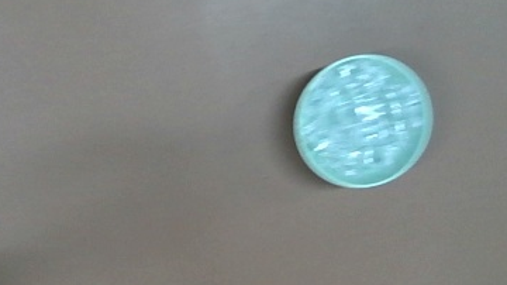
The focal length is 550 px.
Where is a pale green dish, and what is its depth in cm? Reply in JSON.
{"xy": [362, 124], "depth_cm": 56.2}
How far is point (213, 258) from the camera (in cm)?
62.6
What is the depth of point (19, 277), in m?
0.63
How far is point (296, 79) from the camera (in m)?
0.59
